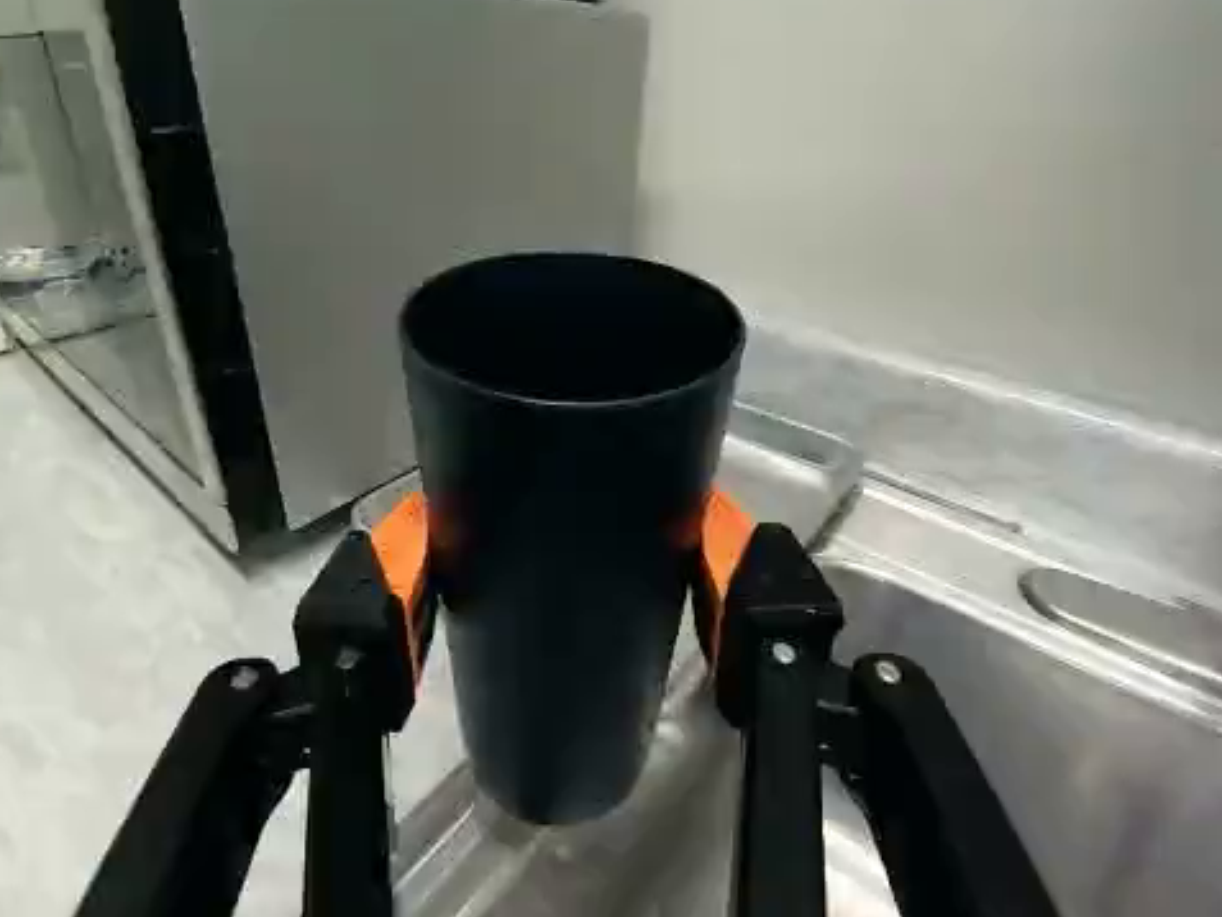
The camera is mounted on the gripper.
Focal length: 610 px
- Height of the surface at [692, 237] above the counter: 13.8 cm
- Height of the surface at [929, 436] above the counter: 3.5 cm
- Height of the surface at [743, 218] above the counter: 16.4 cm
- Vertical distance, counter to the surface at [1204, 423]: 9.1 cm
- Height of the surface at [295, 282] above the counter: 17.5 cm
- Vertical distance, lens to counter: 27.7 cm
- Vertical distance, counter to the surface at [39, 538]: 0.0 cm
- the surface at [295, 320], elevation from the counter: 15.5 cm
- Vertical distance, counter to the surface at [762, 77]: 27.3 cm
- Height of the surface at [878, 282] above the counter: 13.4 cm
